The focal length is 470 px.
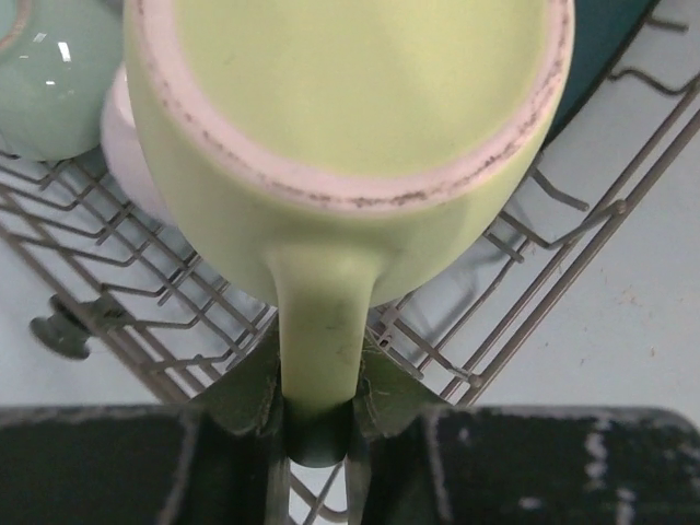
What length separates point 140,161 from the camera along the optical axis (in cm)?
23.3

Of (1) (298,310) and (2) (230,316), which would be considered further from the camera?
(2) (230,316)

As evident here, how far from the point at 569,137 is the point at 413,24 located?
24.9cm

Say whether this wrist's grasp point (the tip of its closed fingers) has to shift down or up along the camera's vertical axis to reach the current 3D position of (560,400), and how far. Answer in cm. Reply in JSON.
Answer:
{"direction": "down", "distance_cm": 5.6}

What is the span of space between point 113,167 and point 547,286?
0.807ft

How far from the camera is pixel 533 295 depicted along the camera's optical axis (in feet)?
0.87

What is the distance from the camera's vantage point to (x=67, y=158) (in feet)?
0.97

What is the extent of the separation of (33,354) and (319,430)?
28.6 centimetres

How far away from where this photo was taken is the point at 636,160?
0.27 metres

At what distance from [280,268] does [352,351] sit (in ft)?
0.07

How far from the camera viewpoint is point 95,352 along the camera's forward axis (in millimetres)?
288

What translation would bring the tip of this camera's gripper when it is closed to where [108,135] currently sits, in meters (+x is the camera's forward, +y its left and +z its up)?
(0.090, 0.117, 0.085)

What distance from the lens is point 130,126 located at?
22.5 centimetres

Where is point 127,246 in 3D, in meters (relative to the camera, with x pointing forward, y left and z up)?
(0.287, 0.139, 0.010)

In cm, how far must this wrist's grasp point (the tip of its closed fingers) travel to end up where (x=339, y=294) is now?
8.4

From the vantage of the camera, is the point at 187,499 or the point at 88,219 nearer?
the point at 187,499

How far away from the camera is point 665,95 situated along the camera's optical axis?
0.27 metres

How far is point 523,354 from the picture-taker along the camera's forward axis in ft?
0.85

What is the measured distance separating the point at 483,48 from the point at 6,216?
355 mm

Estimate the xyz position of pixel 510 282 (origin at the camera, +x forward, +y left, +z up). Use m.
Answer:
(0.267, -0.089, -0.011)

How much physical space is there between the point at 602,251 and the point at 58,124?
326 millimetres

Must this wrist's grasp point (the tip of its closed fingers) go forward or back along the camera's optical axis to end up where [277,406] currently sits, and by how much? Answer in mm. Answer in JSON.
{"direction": "back", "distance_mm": 70}

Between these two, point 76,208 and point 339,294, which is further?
point 76,208

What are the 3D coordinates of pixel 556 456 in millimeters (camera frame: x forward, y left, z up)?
(32, -14, -13)

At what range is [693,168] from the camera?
26.6 cm

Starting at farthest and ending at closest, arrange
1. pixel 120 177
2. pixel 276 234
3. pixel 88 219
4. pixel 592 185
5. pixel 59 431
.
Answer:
1. pixel 88 219
2. pixel 592 185
3. pixel 120 177
4. pixel 276 234
5. pixel 59 431

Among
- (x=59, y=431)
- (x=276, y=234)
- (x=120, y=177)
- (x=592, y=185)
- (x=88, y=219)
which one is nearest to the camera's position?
(x=59, y=431)
